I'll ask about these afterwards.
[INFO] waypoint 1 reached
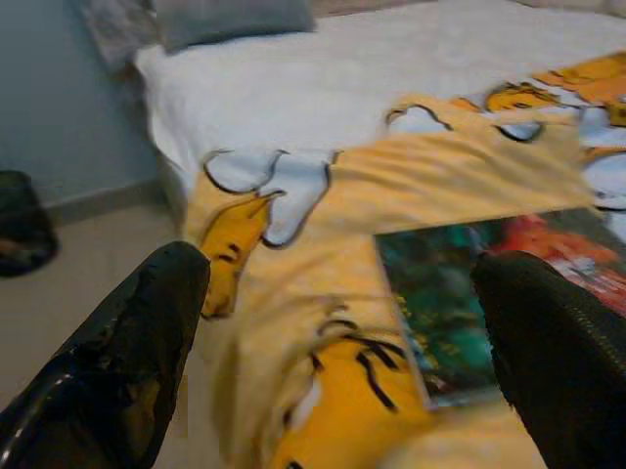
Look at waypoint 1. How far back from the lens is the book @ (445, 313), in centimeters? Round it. 28
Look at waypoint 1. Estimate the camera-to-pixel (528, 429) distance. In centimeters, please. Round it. 8
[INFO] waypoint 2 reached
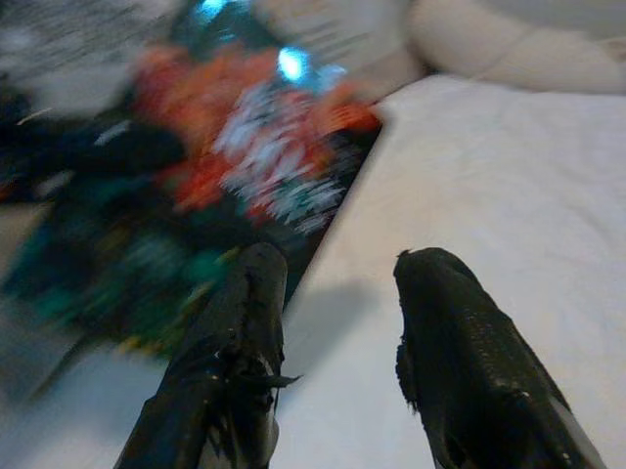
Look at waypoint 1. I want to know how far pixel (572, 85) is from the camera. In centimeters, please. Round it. 64
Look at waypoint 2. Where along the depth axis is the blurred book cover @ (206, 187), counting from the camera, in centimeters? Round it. 23
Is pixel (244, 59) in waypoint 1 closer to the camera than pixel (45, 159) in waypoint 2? no
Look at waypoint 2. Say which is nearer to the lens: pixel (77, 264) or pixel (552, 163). pixel (77, 264)
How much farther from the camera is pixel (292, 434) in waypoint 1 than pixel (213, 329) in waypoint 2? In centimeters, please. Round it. 18
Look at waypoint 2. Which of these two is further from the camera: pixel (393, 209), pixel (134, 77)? pixel (393, 209)
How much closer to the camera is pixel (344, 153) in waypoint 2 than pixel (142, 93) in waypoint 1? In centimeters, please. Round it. 86
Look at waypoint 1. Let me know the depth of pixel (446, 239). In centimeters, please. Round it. 33
